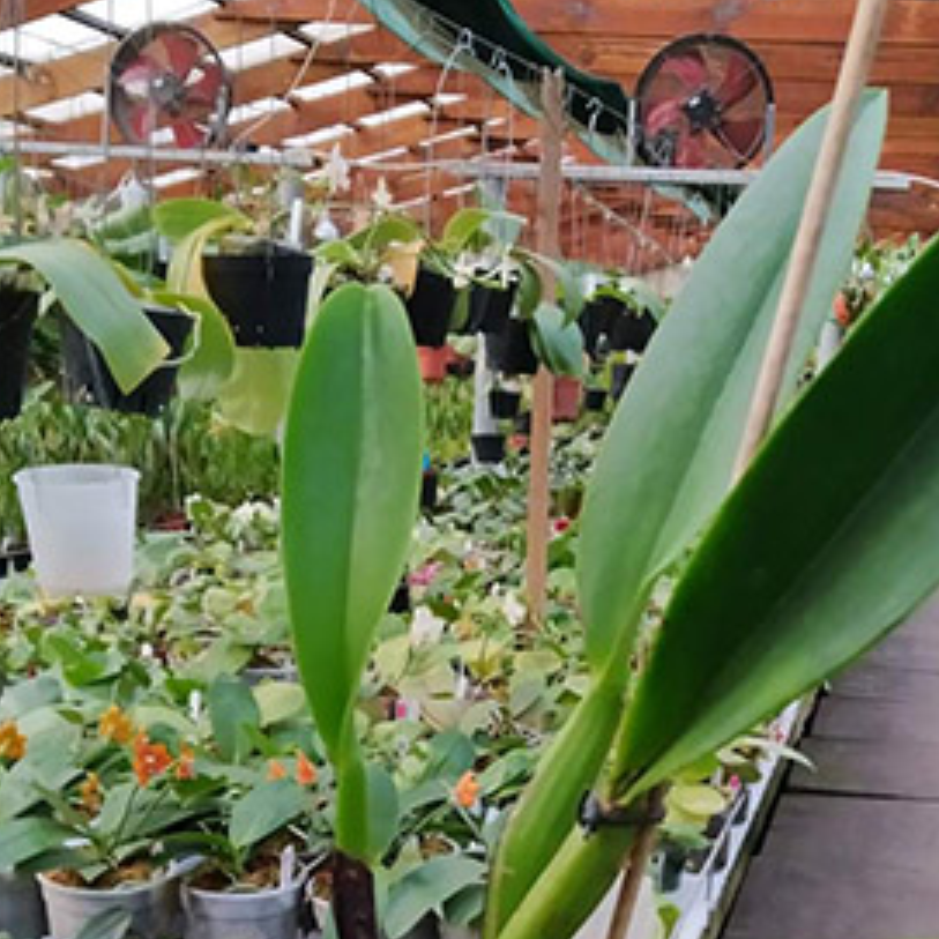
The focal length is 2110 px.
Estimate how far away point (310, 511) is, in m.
0.72
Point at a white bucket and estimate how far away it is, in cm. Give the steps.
Location: (81, 528)
Edges: (67, 466), (95, 594)
Apparent span = √((95 - 67)² + (594 - 466)²) = 131 px
Actual span ≈ 14.1 cm
Depth = focal length · actual span / apparent span = 2110 · 14.1 / 131 = 227.1 cm
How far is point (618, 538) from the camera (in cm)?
71.5
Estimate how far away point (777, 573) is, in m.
0.64
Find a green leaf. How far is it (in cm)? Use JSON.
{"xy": [930, 417], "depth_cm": 62.4}
